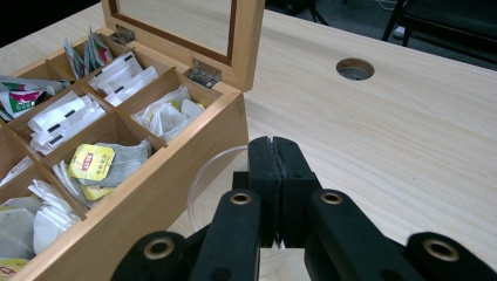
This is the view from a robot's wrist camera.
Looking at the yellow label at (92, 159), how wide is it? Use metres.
0.031
